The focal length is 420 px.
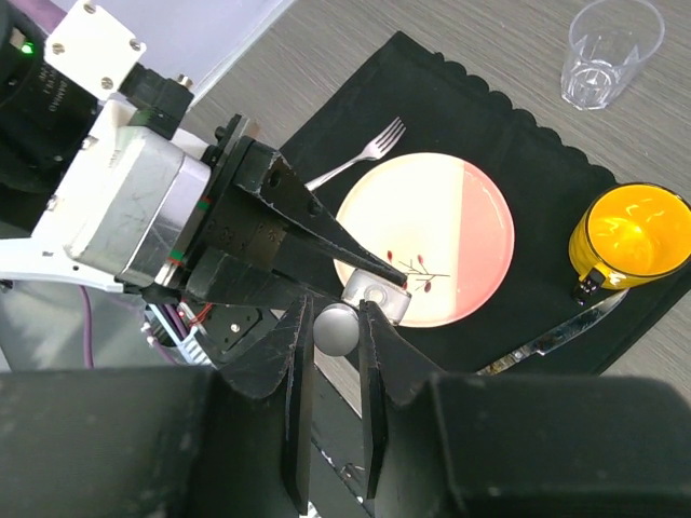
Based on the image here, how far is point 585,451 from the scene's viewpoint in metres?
0.03

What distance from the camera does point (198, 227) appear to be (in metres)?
0.17

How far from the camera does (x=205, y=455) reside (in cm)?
3.4

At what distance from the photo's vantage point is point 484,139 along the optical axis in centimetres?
50.7

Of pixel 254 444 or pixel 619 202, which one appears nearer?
pixel 254 444

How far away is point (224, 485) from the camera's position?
0.130 feet

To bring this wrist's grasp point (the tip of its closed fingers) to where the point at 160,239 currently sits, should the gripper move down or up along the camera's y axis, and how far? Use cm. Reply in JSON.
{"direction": "up", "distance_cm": 2.4}

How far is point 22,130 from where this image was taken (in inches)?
6.23

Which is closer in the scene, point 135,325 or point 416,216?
point 416,216

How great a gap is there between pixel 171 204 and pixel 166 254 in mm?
16

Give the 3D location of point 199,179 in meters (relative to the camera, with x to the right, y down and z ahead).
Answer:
(-0.043, -0.023, 0.124)

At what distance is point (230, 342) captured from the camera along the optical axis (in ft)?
1.75

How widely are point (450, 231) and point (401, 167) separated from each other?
0.10m

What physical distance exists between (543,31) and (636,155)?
19.6 cm

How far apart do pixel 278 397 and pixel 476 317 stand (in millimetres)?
431

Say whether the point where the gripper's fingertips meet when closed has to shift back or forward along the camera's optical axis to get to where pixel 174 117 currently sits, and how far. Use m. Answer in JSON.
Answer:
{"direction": "back", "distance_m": 0.026}

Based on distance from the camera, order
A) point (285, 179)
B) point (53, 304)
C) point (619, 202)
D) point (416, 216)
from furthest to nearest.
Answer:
point (53, 304), point (416, 216), point (619, 202), point (285, 179)

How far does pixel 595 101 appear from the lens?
18.70 inches

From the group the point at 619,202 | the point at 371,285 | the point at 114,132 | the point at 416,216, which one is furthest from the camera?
the point at 416,216

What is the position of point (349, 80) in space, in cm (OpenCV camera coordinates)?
(0.3, -24.4, 57.9)

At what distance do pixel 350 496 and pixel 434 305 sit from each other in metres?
0.23

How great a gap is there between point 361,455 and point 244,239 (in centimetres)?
35.2

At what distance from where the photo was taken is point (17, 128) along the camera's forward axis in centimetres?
15.7

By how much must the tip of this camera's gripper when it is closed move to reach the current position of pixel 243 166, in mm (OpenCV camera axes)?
(-40, -56, 24)

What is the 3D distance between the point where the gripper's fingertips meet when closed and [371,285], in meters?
0.07

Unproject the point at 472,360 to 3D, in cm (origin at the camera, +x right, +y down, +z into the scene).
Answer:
(13.4, 11.0, 45.2)
